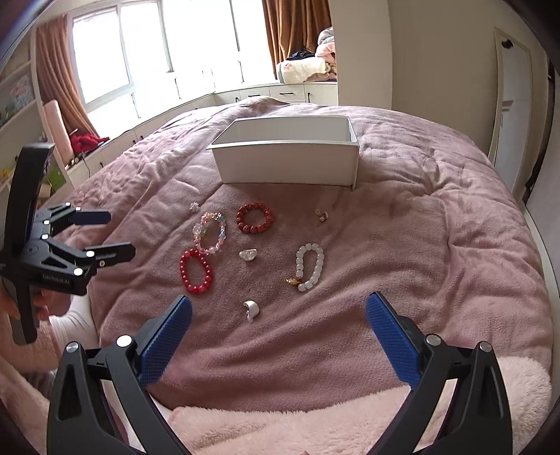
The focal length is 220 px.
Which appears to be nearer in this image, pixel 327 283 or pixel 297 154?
pixel 327 283

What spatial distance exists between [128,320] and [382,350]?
360 mm

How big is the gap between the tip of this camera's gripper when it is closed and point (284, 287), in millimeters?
169

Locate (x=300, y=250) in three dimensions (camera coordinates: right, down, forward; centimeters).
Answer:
(3.2, 2.7, 32.6)

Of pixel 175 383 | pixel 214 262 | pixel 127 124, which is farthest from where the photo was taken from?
pixel 127 124

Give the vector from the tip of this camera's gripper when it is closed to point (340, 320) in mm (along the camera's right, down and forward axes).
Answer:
(68, 64, 97)

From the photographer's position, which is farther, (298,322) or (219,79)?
(219,79)

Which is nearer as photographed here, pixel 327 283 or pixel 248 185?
pixel 327 283

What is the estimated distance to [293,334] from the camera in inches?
8.92

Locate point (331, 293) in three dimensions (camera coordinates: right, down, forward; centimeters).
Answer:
(6.5, 7.6, 25.9)

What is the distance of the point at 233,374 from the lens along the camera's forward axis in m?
0.20

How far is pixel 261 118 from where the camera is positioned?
1.605 ft

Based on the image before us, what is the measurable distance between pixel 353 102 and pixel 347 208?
1301mm

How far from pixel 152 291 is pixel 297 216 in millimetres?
279

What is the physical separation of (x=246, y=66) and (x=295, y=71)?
46.07 inches

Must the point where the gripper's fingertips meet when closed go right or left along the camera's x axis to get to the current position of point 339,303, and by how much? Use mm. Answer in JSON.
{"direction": "right", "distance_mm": 69}

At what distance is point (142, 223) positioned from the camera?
1.270ft

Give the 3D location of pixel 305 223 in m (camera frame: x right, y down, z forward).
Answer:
(0.043, -0.016, 0.360)

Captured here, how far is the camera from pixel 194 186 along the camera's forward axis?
467 millimetres

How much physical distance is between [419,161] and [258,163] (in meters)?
0.40

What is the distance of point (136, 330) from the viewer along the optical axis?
24.9 cm

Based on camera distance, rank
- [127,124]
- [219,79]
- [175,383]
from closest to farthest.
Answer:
[175,383] < [127,124] < [219,79]

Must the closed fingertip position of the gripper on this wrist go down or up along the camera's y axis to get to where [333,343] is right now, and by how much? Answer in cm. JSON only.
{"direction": "down", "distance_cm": 8.7}

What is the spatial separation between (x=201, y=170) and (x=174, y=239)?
0.738 ft

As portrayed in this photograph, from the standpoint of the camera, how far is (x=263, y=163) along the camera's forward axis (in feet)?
1.35

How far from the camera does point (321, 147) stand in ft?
1.19

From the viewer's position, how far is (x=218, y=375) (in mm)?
204
